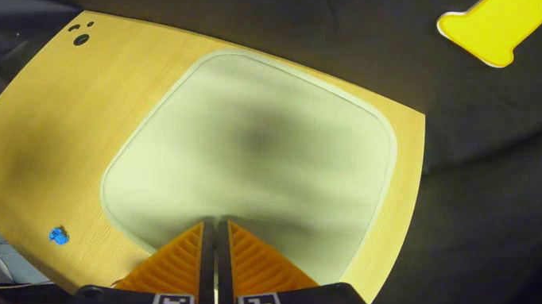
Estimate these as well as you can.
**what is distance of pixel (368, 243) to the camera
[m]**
That's 0.441 m.

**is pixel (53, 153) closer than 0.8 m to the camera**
yes

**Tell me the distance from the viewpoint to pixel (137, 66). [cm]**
I'd estimate 51.9 cm.

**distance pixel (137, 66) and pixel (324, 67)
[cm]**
Just about 43.1 cm.

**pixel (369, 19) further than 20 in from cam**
no

